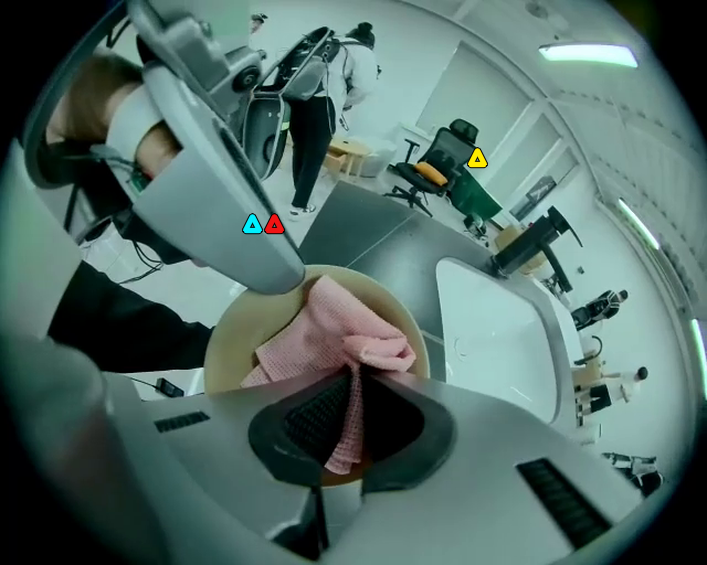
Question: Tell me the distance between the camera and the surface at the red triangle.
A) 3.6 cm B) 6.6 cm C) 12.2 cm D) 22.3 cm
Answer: B)

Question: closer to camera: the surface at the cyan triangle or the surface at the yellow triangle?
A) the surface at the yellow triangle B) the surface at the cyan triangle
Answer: B)

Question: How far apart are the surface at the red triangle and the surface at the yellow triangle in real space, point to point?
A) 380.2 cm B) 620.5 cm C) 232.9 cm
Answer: A)

